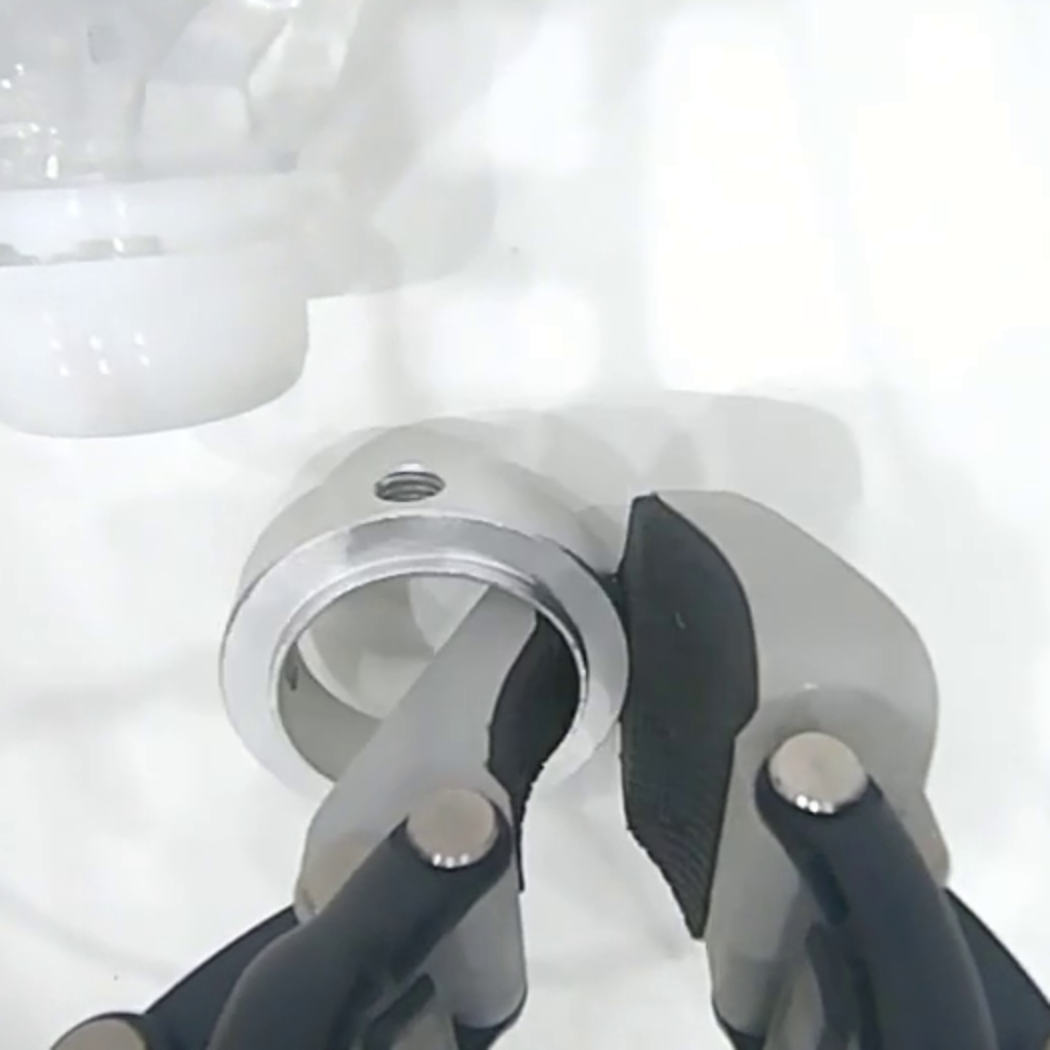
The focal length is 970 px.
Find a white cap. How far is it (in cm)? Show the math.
Location: (93, 309)
Opposite edges: (101, 435), (103, 183)
Apparent span = √((103 - 101)² + (435 - 183)²) = 252 px
True span ≈ 1.9 cm
Depth = focal length × true span / apparent span = 970 × 1.9 / 252 = 7.3 cm
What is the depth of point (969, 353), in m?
0.111
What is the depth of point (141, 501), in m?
0.125
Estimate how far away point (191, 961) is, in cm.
16.7
